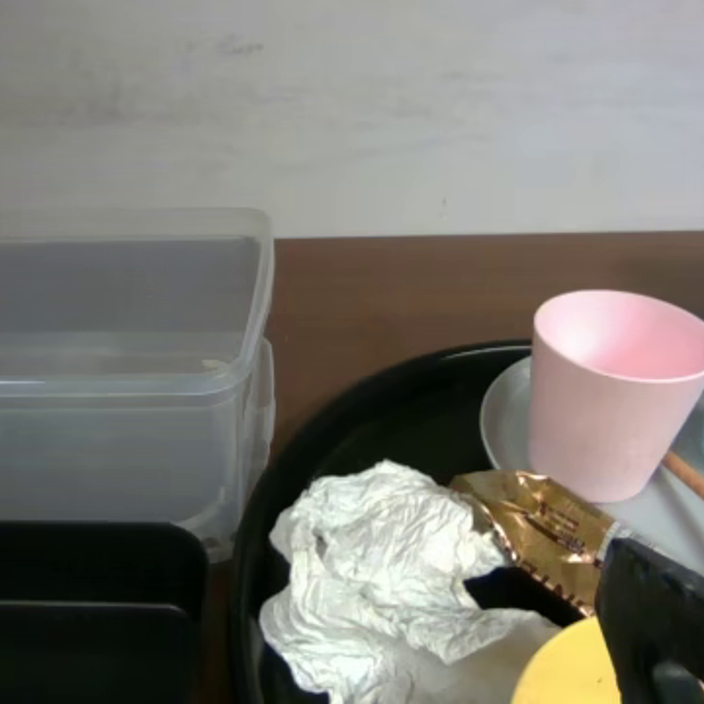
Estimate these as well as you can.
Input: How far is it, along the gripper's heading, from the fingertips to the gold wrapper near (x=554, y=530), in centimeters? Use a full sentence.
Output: To be level with the gold wrapper near (x=554, y=530), the gripper must still advance 13.4 centimeters.
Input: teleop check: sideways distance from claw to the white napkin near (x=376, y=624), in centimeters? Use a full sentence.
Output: Seen from the wrist camera, the white napkin near (x=376, y=624) is offset from the fingertips by 3.1 centimeters right.
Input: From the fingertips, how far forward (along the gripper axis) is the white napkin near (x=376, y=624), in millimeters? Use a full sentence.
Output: The gripper's remaining advance to be level with the white napkin near (x=376, y=624) is 100 millimeters.
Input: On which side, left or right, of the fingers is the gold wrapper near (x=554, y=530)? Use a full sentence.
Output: Relative to my fingers, the gold wrapper near (x=554, y=530) is on my right.
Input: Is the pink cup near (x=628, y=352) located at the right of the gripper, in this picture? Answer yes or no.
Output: Yes
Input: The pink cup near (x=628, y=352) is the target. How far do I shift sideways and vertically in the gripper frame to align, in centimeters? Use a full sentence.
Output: To line the gripper up with the pink cup near (x=628, y=352) in its own frame, it should move 16.2 centimeters right and 6.2 centimeters down.
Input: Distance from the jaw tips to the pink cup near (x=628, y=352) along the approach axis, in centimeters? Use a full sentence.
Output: The remaining forward travel before the fingers are even with the pink cup near (x=628, y=352) is 20.5 centimeters.
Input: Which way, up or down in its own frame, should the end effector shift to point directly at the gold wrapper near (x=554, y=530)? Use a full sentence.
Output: In gripper coordinates, pointing straight at the gold wrapper near (x=554, y=530) requires the gripper to move down.
